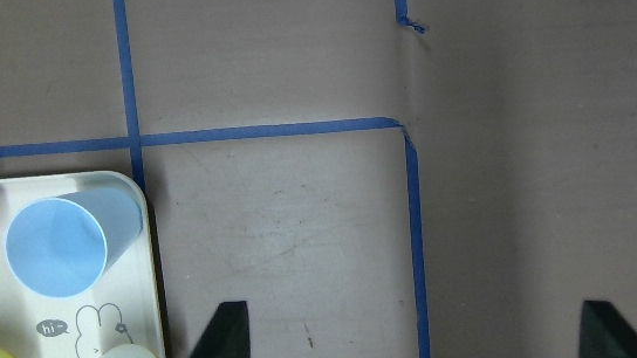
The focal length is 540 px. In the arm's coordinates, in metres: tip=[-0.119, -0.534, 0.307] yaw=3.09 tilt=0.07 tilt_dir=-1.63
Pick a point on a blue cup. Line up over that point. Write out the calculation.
Blue cup: at (66, 238)
Spot straight below the gripper: (395, 166)
Error right in the picture ≈ -0.279 m
Error up in the picture ≈ -0.051 m
Picture right, in the arm's axes = (cos(yaw), sin(yaw)) = (cos(3.09), sin(3.09)) = (-0.999, 0.052)
Picture up, in the arm's axes = (-sin(yaw), cos(yaw)) = (-0.052, -0.999)
Move = error right * picture right + error up * picture up = -0.279 * (-0.999, 0.052) + (-0.051) * (-0.052, -0.999) = (0.281, 0.036) m
New position = tip + move = (-0.119, -0.534) + (0.281, 0.036) = (0.162, -0.498) m
Distance to move = sqrt(0.281^2 + 0.036^2) = 0.283 m
Lined up to begin with (within 0.02 m)? 0.283 >= 0.02, so no
